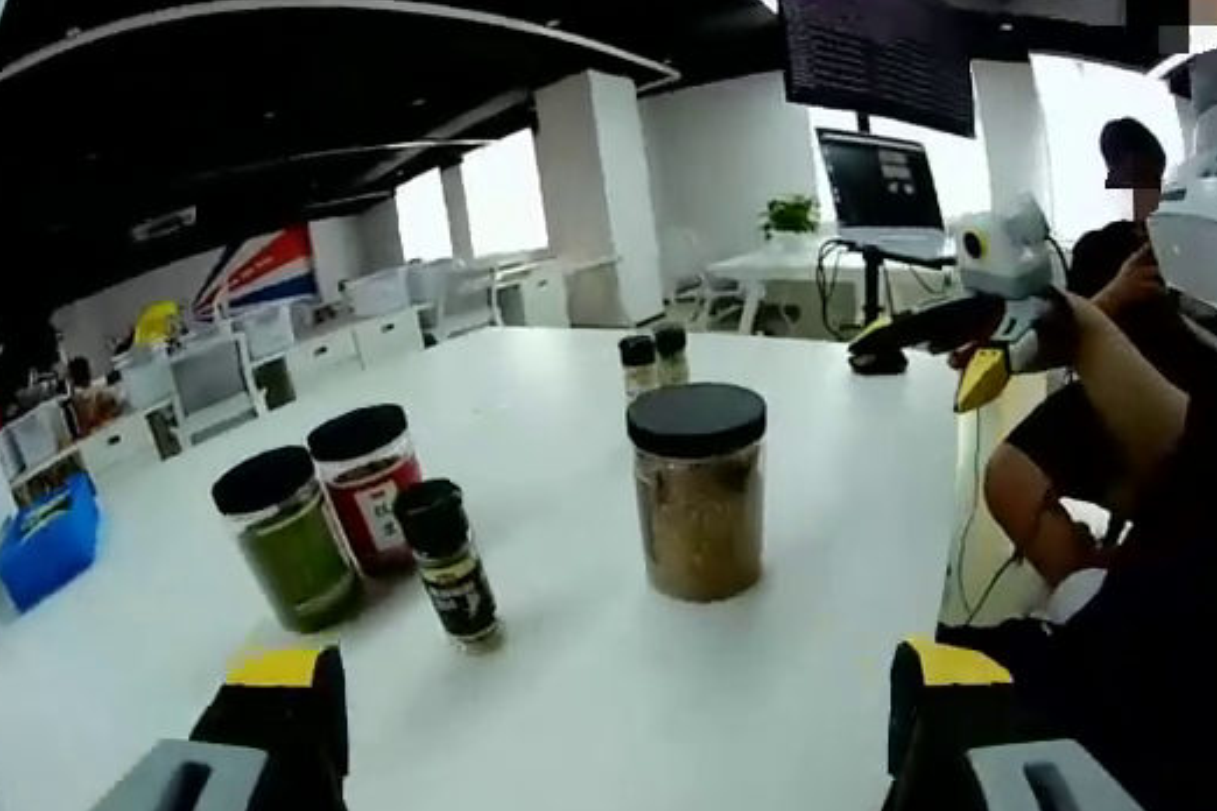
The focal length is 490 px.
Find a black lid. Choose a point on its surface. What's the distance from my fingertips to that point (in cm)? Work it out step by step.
Where the fingertips would meet: at (607, 606), depth ≈ 12.4 cm
Black lid: at (688, 420), depth ≈ 27.3 cm
Forward = object depth − fingertip depth = 27.3 − 12.4 = 14.9 cm
Right of the fingertips ≈ 4.3 cm
Down from the fingertips ≈ -4.8 cm
Total distance = √(forward² + right² + down²) = √(14.9² + 4.3² + (-4.8)²) = 16.2 cm
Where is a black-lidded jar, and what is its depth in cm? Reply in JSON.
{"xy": [430, 506], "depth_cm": 24.2}
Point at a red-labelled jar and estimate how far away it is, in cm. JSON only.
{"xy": [362, 448], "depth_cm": 32.7}
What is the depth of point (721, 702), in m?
0.226
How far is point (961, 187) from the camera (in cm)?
321.5
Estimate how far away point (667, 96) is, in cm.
459.1
